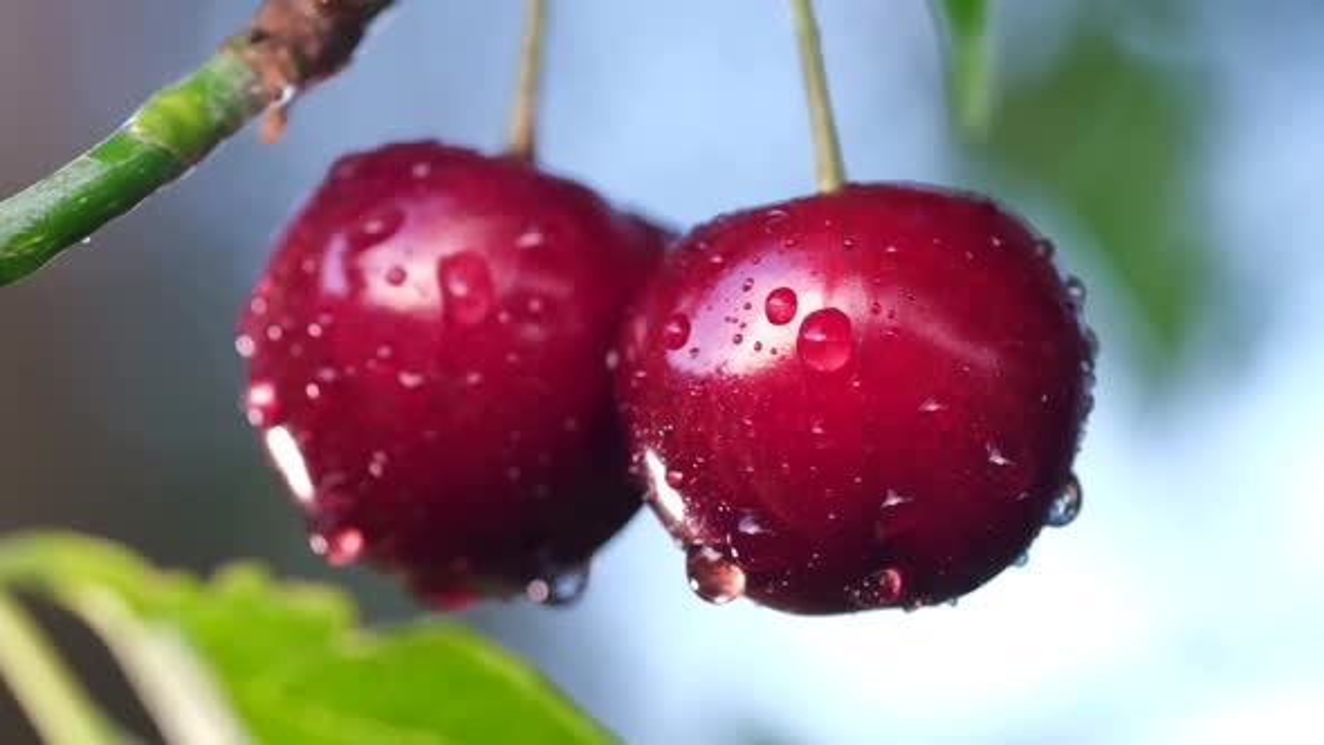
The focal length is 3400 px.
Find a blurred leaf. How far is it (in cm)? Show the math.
Position in the image: (1116, 176)
Edge pixels: (1062, 54), (1183, 351)
Span in pixels = √((1183 - 1062)² + (351 - 54)²) = 321 px
Real span ≈ 3.0 cm
Depth = focal length × real span / span in pixels = 3400 × 3.0 / 321 = 31.8 cm
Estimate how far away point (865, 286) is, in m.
0.173
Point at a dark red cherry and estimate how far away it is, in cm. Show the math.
Position in the image: (856, 396)
Edge pixels: (631, 445), (1089, 351)
Span in pixels = √((1089 - 631)² + (445 - 351)²) = 468 px
Real span ≈ 2.4 cm
Depth = focal length × real span / span in pixels = 3400 × 2.4 / 468 = 17.4 cm
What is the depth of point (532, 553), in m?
0.186
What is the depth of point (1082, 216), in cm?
31.2
